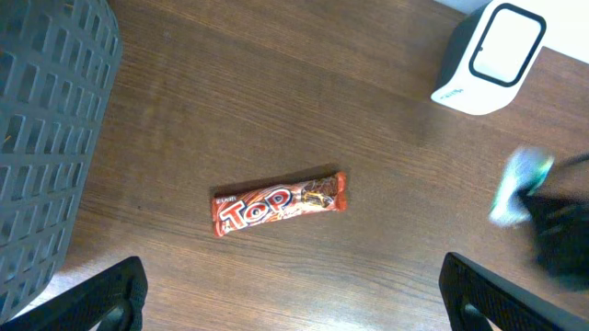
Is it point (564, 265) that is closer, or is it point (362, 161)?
point (564, 265)

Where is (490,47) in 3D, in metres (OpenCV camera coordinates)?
(0.238, -0.146, 0.362)

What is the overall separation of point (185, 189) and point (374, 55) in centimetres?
31.5

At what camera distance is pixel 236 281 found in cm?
39.1

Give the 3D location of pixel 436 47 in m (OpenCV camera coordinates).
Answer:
(0.206, -0.175, 0.434)

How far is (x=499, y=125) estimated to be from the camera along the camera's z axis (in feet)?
1.480

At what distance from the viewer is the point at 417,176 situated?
0.430m

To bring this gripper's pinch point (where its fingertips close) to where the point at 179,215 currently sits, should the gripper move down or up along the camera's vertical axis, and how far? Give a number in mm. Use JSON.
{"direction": "down", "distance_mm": 29}

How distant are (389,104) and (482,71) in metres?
0.118

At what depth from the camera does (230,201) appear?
14.85 inches

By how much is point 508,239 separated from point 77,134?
0.592 meters

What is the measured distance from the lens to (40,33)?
214mm

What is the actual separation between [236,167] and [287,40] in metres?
0.183

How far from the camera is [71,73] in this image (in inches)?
10.55

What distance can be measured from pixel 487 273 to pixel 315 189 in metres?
0.322

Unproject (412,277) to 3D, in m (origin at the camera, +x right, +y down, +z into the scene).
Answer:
(0.169, 0.160, 0.429)

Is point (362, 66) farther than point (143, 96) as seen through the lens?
Yes

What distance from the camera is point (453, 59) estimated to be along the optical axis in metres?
0.398

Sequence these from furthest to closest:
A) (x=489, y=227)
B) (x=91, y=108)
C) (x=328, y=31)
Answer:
(x=489, y=227)
(x=328, y=31)
(x=91, y=108)

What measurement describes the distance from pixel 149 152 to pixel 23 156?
5.79 inches

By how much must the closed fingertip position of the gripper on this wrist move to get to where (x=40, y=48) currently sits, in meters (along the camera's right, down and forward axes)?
(-0.187, -0.121, 0.123)

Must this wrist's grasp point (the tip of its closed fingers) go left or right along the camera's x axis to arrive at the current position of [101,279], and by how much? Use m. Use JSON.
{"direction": "left", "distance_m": 0.049}

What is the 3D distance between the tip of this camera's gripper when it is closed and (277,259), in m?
0.318

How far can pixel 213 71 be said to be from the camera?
0.386 m

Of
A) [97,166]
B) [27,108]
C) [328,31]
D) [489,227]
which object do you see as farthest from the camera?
[489,227]

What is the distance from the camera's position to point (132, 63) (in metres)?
0.371

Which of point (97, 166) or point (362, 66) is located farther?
point (362, 66)
